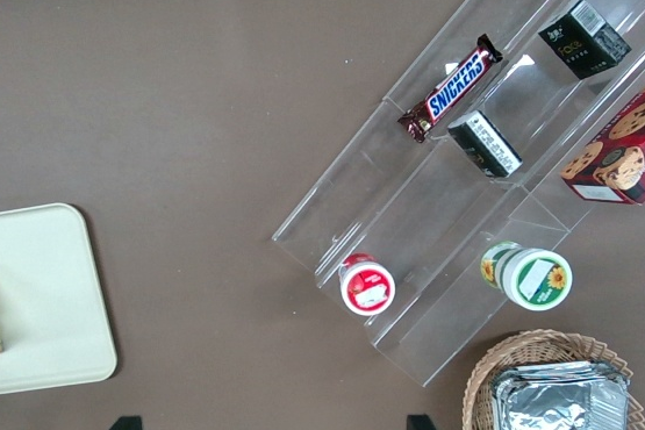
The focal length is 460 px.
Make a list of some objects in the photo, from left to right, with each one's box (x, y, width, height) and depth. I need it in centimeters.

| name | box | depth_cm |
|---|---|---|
| white cup with red lid | [339, 253, 56, 63] | 41.1 |
| small black box | [449, 110, 73, 68] | 42.7 |
| white green container | [481, 242, 92, 69] | 38.9 |

